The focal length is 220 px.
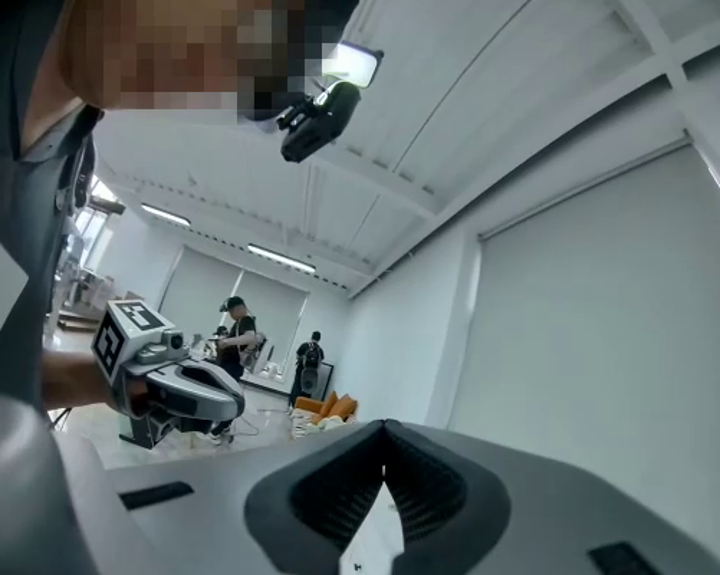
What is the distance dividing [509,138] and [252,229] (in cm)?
320.3

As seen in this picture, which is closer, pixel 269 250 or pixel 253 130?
pixel 253 130

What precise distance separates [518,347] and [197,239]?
588.9cm

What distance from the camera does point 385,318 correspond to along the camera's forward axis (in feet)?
8.387

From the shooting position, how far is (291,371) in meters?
4.367

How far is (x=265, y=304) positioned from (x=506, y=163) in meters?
4.741

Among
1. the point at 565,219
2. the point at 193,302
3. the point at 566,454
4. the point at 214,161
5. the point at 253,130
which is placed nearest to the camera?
the point at 566,454

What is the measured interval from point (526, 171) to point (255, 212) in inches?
125.62

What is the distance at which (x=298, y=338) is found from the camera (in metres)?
4.553

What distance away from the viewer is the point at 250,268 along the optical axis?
458.6 centimetres

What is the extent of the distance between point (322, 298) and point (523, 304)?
166.37 inches

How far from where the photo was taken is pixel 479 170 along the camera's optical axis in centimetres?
136.3

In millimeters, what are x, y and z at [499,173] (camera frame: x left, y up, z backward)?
(-846, 746, -1131)

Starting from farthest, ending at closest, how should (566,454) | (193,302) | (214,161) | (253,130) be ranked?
1. (193,302)
2. (214,161)
3. (253,130)
4. (566,454)

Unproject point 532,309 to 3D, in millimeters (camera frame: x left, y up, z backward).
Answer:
(-909, -100, -933)

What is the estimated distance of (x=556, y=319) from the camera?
775 mm

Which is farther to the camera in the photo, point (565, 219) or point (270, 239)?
point (270, 239)

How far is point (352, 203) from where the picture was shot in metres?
2.263

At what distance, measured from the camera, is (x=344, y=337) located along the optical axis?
15.058 feet

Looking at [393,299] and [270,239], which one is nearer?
[393,299]

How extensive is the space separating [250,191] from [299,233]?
0.915m

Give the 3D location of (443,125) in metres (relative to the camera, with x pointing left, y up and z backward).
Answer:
(-0.500, 1.060, -1.182)

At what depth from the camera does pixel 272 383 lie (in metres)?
4.231
